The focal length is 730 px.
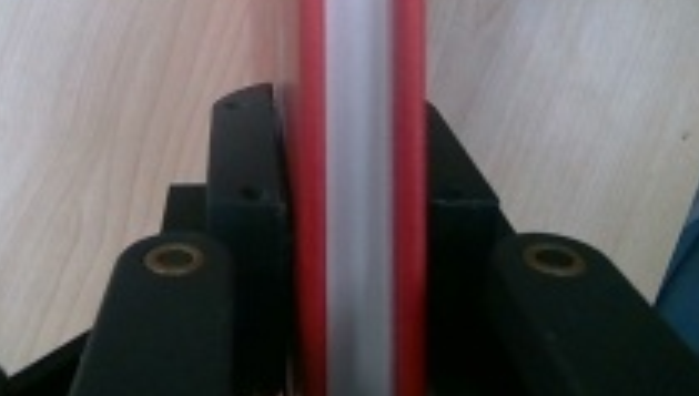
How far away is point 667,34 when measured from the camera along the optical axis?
0.349 meters

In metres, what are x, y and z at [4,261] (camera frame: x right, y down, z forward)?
(-0.141, 0.026, 0.282)

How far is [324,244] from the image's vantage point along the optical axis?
0.073m

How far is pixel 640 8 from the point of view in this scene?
1.130ft

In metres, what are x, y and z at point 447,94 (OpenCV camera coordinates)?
(0.042, -0.046, 0.325)

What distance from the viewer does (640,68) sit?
34.7 centimetres

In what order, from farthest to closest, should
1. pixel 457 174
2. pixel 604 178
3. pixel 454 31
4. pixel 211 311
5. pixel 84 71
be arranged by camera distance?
pixel 604 178 → pixel 454 31 → pixel 84 71 → pixel 457 174 → pixel 211 311

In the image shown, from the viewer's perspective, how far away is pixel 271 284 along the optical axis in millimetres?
85

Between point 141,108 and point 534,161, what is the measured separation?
0.576 feet

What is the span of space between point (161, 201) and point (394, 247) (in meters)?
0.238

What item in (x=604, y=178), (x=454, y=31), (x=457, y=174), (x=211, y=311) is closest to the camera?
(x=211, y=311)

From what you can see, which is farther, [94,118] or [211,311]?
[94,118]

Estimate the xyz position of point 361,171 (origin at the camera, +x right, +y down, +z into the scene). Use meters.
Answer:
(0.001, -0.003, 0.073)

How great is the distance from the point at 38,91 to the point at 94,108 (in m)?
0.024

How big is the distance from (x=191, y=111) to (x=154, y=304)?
0.238m

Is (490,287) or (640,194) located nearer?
(490,287)

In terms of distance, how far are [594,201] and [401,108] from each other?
294 millimetres

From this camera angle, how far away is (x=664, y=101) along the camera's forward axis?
1.155ft

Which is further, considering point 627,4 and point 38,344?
point 627,4

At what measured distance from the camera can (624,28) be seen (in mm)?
343

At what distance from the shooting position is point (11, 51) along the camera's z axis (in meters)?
0.274

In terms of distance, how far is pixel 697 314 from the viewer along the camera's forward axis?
380 mm

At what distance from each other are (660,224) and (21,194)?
0.938 feet
